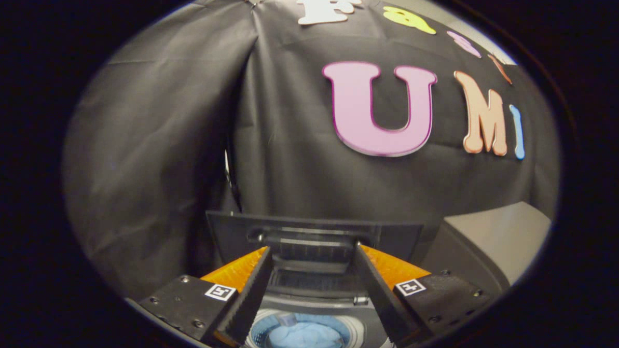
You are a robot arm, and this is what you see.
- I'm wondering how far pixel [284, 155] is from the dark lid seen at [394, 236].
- It's about 0.353 m.
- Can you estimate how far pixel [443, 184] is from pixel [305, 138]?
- It's about 0.429 m.
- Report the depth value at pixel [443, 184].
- It's roughly 0.382 m from the lens.
